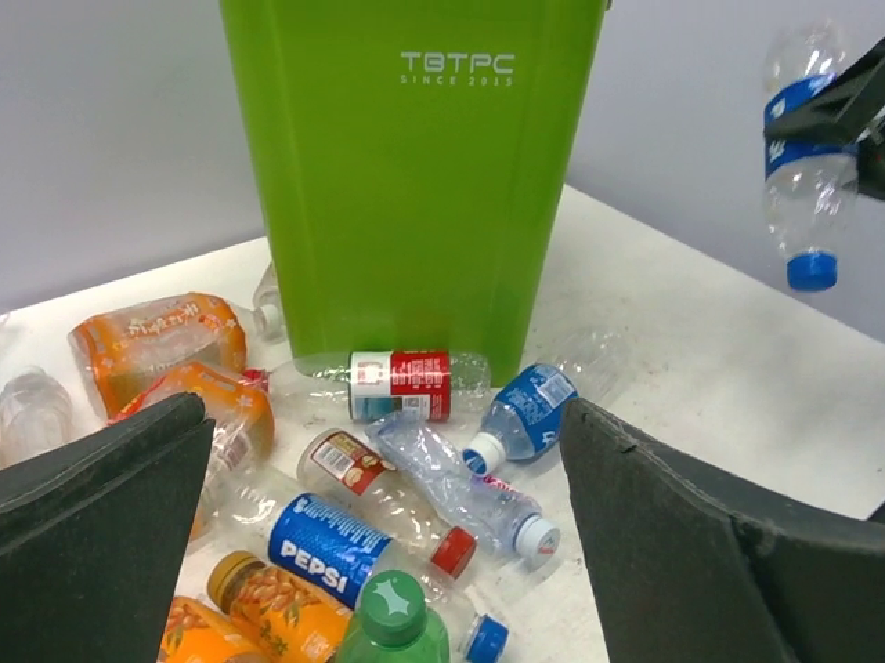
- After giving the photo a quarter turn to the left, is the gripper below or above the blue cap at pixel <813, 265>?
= below
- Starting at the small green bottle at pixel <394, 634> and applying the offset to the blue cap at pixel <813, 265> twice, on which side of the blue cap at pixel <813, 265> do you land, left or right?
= right
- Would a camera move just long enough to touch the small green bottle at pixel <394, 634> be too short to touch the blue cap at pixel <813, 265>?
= yes
